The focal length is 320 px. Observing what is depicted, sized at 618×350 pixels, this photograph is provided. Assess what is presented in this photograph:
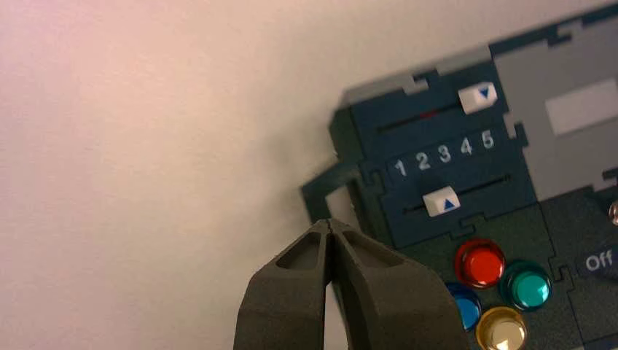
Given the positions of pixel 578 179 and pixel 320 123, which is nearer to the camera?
pixel 578 179

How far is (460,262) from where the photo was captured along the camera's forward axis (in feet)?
0.660

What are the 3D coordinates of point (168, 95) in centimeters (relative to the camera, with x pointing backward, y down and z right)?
(-29.3, -7.4, -13.0)

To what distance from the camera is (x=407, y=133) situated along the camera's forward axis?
0.664 feet

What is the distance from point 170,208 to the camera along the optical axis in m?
0.295

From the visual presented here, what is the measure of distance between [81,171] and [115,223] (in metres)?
0.059

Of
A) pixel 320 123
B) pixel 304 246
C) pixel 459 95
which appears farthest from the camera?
pixel 320 123

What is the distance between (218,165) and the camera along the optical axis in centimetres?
29.3

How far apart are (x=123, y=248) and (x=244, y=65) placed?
0.207 metres

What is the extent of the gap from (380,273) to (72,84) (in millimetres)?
342

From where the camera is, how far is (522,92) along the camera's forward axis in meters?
0.202

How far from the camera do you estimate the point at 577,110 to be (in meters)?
0.203

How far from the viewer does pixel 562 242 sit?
0.668 ft

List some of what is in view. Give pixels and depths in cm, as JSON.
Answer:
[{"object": "top slider", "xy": [477, 95], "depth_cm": 18.7}, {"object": "blue arrow", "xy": [448, 205], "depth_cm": 18.9}]

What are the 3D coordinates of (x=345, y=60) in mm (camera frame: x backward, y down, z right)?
(-288, -105, 34)

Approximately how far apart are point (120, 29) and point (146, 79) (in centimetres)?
5.3

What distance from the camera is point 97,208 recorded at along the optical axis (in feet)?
0.973

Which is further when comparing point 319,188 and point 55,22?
point 55,22
